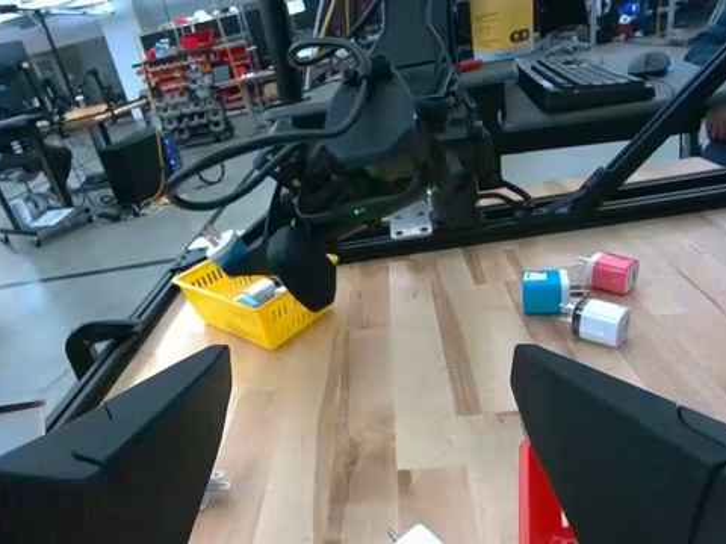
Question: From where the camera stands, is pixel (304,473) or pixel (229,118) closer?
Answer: pixel (304,473)

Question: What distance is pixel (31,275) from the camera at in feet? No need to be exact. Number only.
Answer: 11

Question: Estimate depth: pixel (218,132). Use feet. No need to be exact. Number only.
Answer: 16

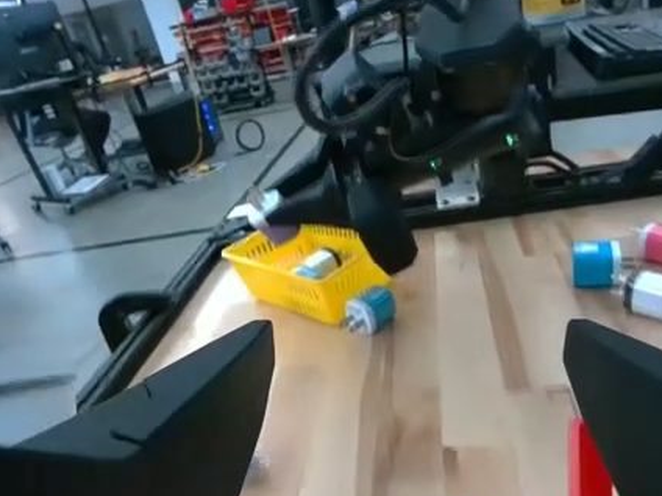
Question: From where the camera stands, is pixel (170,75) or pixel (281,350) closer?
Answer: pixel (281,350)

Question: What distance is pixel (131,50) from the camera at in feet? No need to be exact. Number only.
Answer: 16

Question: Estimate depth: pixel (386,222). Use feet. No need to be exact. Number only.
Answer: 1

